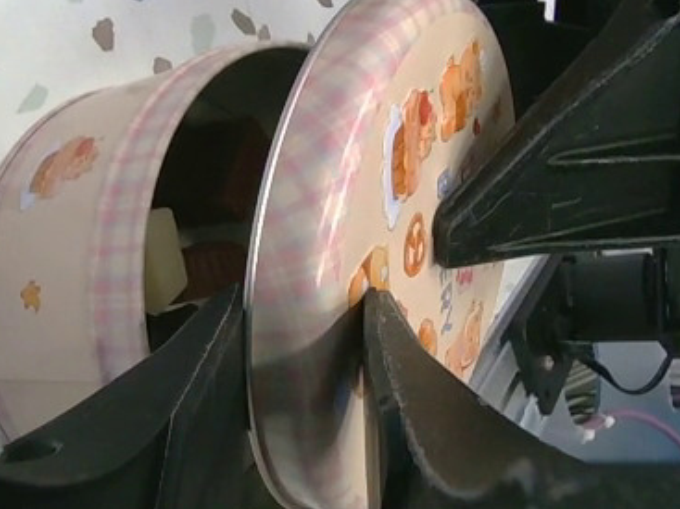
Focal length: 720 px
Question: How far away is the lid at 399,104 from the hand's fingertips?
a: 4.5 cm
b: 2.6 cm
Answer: a

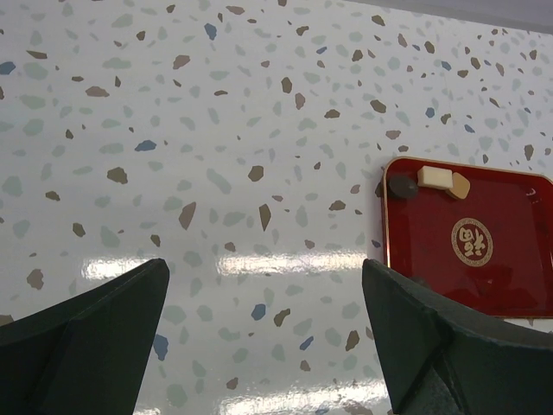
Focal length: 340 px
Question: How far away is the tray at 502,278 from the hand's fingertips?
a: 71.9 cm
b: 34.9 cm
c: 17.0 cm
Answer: b

